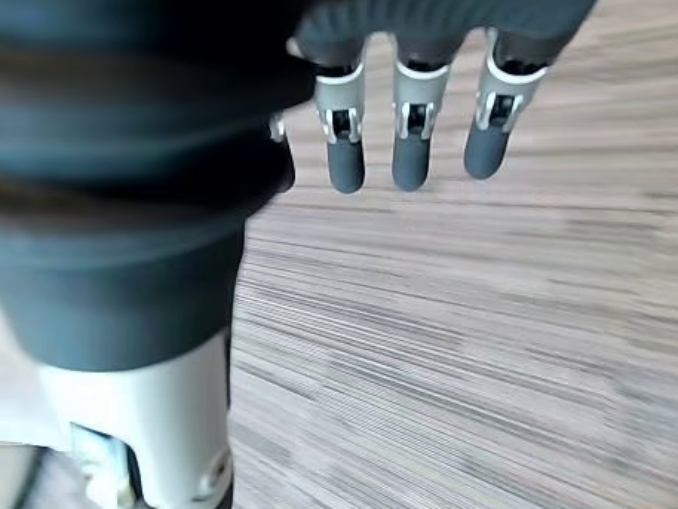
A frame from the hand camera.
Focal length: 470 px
The surface at [582, 92] vs the surface at [430, 76], which is nearer the lens?
surface at [430, 76]
The surface at [659, 6] is how far from the camera (cm)? Digits only.
67.7
Find the distance between the surface at [465, 0] and the camera. [cm] Digits only.
7.8
Distance of the surface at [352, 382] from the lens (cm)? Digits only.
77.6
